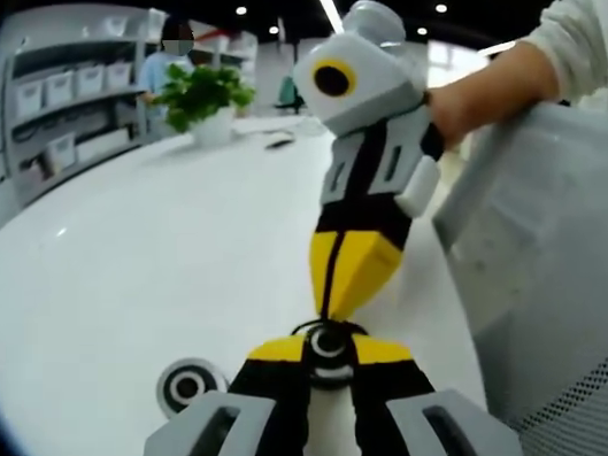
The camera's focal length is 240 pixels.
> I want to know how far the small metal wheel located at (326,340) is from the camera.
12.3 centimetres
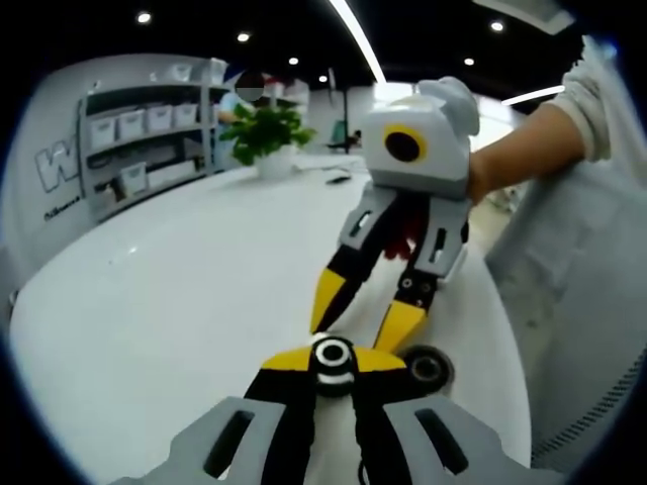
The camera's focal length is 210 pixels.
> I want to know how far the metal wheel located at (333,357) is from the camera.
12.2 centimetres
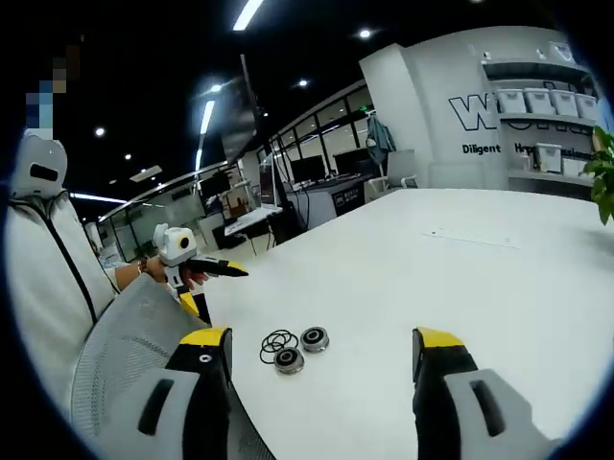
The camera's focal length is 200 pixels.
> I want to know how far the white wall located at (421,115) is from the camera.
188.6 centimetres
